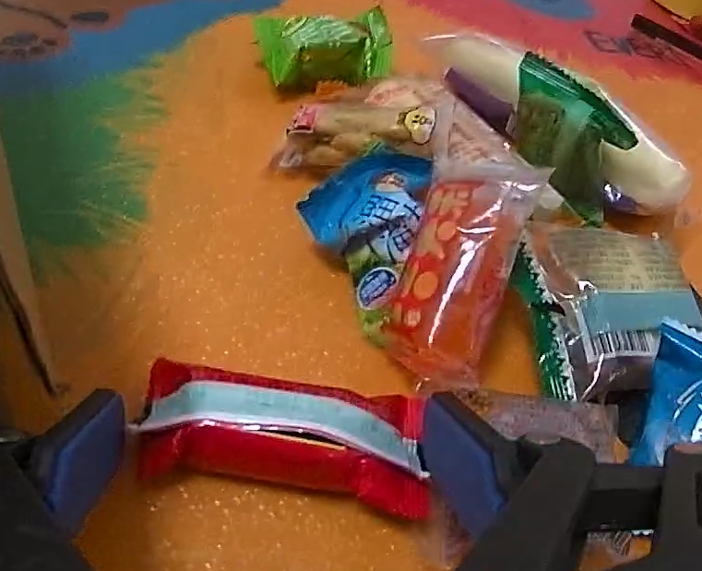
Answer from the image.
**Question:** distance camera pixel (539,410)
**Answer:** ~6.4 inches

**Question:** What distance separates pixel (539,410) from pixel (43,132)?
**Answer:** ~7.5 inches

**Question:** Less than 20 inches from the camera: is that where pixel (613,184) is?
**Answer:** Yes

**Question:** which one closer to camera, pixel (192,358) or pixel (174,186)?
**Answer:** Pixel (192,358)

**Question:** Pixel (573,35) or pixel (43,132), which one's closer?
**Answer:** Pixel (43,132)

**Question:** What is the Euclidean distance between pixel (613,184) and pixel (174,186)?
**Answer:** ~6.5 inches

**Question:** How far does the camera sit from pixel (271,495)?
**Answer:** ~6.2 inches

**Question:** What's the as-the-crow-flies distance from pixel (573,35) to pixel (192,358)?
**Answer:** ~13.1 inches

